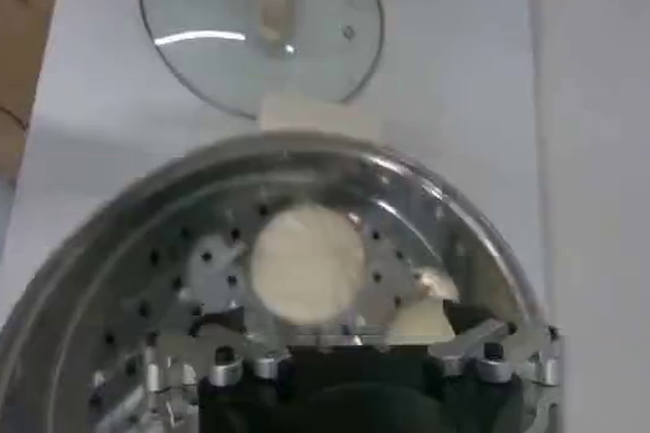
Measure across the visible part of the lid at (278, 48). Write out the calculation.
True size ≈ 26.0 cm
Edge pixels: (157, 48), (380, 48)
Apparent size = 380 - 157 = 223 px
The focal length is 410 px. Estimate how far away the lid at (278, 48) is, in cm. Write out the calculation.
Distance from the camera = focal length * true size / apparent size = 410 * 26.0 / 223 = 47.8 cm
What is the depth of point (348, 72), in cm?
48.3
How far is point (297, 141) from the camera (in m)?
0.242
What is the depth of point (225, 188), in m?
0.254
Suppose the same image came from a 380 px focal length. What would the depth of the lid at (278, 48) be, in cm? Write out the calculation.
Distance from the camera = focal length * true size / apparent size = 380 * 26.0 / 223 = 44.3 cm
